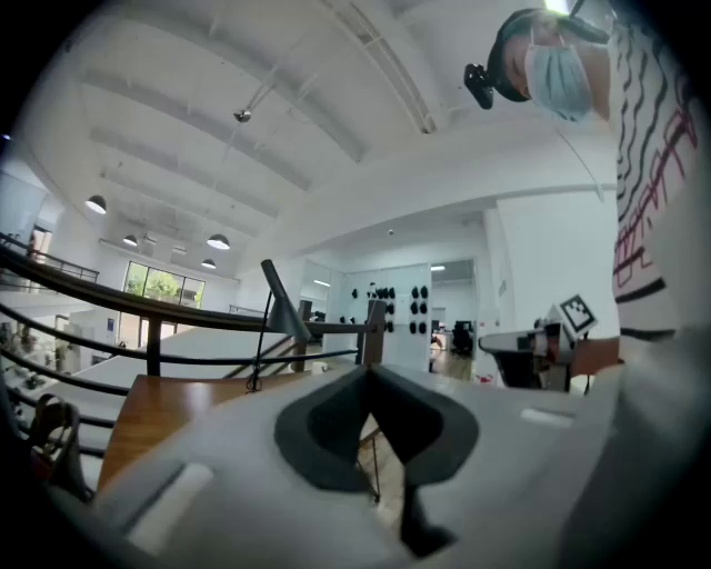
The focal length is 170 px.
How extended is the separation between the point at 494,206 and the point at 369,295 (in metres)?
3.329

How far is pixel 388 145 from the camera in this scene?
2253mm

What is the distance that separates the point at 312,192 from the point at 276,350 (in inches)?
125.12

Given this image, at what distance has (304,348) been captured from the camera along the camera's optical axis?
253.6 cm

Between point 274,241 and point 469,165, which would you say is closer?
point 469,165

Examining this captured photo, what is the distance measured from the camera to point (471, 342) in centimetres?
508.2

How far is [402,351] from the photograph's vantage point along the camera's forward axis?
3.447 meters

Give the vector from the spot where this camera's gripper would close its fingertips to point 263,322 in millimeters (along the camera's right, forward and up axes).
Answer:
(-371, 434, -95)

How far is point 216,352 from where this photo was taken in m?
1.558

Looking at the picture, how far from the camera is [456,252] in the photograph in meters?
3.230

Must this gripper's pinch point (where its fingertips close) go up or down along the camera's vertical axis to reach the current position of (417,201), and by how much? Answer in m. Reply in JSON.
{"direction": "up", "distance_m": 0.924}

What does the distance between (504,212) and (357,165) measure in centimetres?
245.5

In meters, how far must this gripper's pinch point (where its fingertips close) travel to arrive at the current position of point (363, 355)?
1.660

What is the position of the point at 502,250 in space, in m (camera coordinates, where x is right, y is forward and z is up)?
(1.469, 1.475, 0.332)

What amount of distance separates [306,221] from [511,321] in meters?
3.476

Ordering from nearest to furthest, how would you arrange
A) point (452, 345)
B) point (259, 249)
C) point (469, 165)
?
point (469, 165), point (259, 249), point (452, 345)

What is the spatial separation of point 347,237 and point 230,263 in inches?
220.99

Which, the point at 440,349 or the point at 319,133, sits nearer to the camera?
the point at 319,133

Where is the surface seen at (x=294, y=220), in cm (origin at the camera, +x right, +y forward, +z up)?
(-156.0, 348.7, 137.7)

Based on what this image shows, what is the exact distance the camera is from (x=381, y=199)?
2008 millimetres

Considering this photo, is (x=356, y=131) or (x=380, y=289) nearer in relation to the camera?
(x=356, y=131)

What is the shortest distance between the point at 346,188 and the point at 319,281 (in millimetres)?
2599

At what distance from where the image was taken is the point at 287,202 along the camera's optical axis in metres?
3.853

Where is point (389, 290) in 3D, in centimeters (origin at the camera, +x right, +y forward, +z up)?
(59.0, 392.4, -20.9)

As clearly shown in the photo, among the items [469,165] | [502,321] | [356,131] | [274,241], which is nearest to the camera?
[469,165]

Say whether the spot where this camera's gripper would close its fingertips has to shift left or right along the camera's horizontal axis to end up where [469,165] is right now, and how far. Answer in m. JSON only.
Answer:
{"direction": "right", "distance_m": 1.088}

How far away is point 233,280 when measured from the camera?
5448mm
